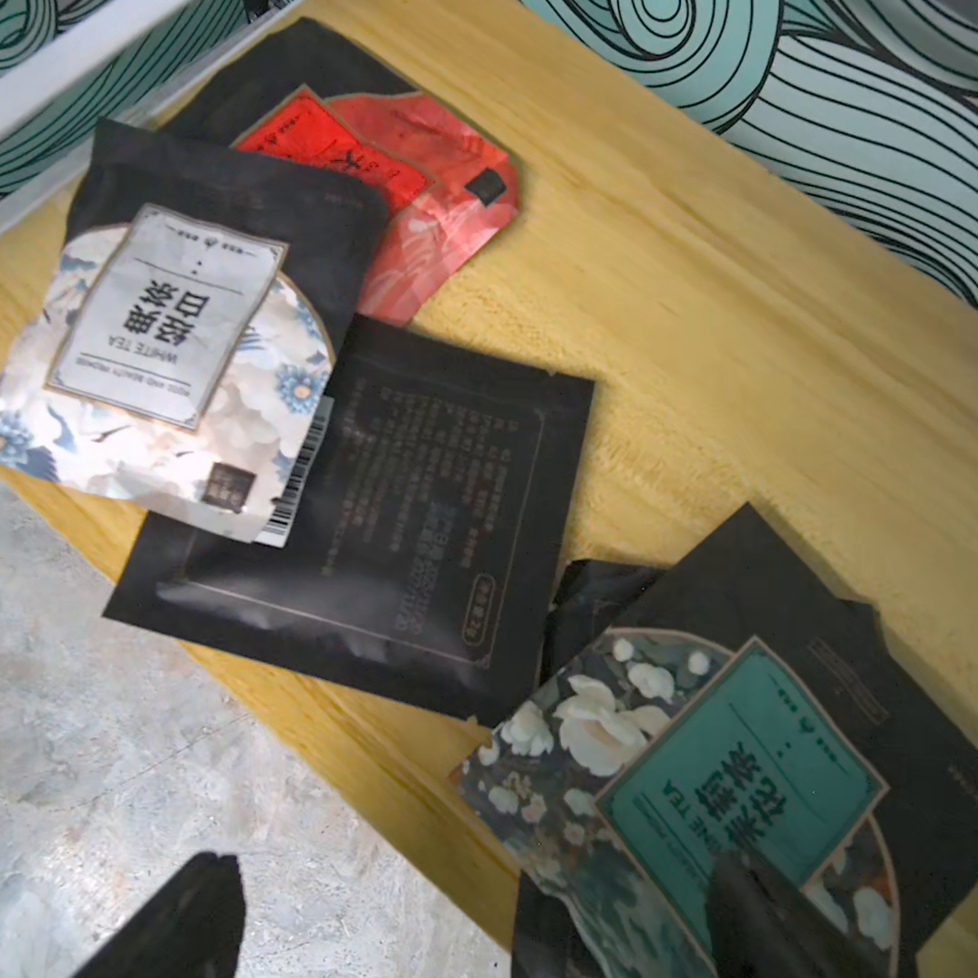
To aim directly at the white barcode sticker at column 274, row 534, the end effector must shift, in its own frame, up.
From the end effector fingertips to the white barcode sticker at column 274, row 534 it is 8 cm.
